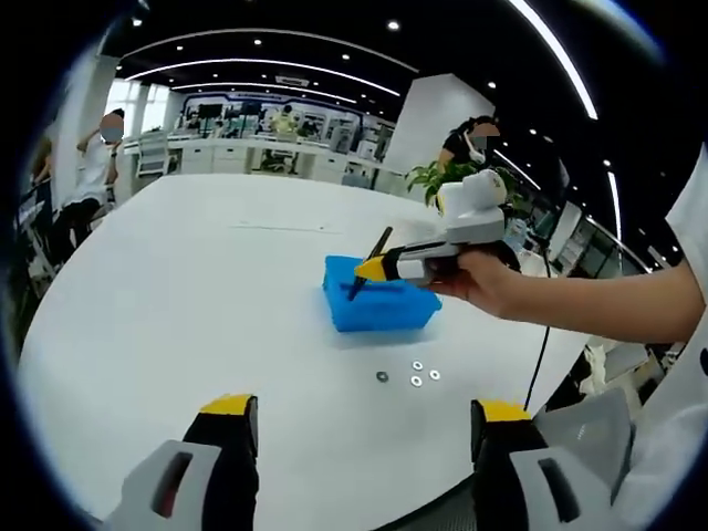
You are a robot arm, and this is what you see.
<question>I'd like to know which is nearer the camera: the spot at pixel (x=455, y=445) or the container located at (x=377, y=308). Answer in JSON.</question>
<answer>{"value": "spot at pixel (x=455, y=445)"}</answer>
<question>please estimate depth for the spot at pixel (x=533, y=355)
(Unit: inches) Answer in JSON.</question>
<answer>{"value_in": 16}</answer>
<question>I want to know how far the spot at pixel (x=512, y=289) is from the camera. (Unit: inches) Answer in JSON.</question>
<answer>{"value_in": 8}</answer>
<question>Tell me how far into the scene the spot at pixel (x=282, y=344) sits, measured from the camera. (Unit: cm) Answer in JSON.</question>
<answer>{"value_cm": 27}</answer>
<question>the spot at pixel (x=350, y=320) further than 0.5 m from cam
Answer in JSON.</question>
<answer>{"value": false}</answer>
